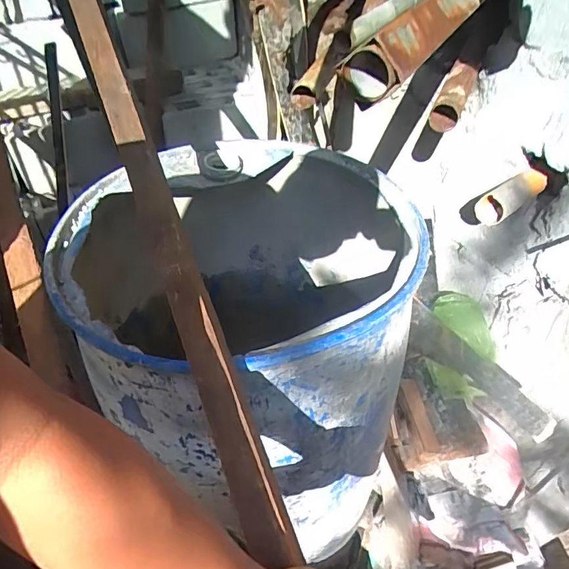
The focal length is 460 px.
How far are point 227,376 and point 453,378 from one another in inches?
33.09

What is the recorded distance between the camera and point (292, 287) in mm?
1185

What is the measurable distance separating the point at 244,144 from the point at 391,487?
0.83 meters

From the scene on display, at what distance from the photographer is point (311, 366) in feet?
1.81

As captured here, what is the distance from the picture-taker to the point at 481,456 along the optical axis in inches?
42.00

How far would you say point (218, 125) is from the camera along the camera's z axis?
151.1 centimetres

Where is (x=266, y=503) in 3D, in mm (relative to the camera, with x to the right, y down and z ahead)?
(-16, 195, 413)

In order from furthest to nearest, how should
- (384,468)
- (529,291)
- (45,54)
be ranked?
(45,54) > (384,468) > (529,291)

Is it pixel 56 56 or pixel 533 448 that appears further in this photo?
pixel 56 56

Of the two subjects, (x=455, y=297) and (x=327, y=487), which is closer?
(x=327, y=487)

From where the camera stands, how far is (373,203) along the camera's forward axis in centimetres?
86.6

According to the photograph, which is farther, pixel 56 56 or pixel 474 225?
pixel 56 56

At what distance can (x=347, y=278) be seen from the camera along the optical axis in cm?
104.5

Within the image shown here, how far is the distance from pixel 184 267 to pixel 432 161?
2.547ft

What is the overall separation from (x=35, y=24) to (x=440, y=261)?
1519 mm

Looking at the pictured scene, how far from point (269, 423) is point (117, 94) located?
0.48 metres

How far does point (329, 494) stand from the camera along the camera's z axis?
79.0 centimetres

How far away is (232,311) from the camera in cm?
123.1

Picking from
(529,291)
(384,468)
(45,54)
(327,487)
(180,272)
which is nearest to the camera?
(180,272)

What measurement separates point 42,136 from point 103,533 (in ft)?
4.58

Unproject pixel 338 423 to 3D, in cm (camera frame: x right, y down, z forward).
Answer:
(7.6, 19.5, 65.0)

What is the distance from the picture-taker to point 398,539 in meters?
1.03

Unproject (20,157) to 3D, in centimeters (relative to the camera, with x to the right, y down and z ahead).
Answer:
(-79.8, -38.4, 139.9)
